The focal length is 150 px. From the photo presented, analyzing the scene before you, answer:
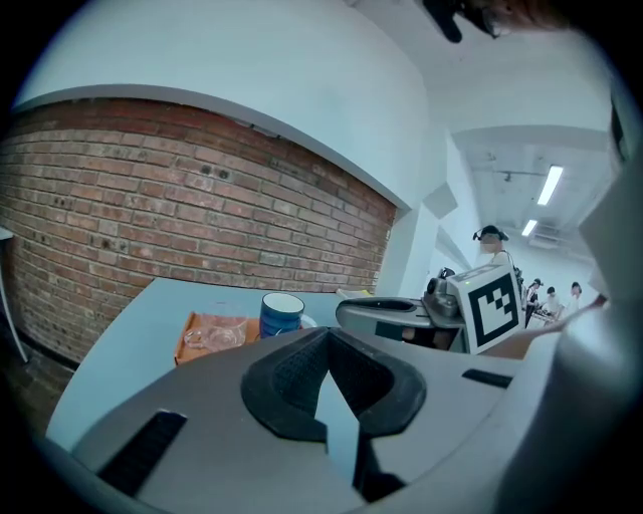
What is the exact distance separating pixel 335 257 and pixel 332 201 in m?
0.301

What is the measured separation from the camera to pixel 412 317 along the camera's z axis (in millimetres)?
136

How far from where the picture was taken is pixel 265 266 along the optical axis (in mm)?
642

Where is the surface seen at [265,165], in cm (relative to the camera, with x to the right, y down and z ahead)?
(-24.2, -37.5, 55.3)

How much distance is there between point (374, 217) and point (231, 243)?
2.672 feet

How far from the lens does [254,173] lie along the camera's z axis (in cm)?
53.8

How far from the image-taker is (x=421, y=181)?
0.884 metres

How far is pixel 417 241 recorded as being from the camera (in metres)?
0.932

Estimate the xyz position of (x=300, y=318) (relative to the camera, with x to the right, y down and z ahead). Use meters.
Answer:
(-0.040, 0.109, 0.247)

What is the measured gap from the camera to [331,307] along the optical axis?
0.663 meters

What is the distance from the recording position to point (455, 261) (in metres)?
2.303

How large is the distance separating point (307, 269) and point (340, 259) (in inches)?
7.97

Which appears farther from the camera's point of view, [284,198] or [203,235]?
[284,198]

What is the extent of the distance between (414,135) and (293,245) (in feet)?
3.734

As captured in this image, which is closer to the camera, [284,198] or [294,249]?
[284,198]

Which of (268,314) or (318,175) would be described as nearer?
(268,314)

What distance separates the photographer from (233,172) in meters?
0.496

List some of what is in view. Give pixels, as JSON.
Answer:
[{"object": "glass cup", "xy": [212, 330]}]
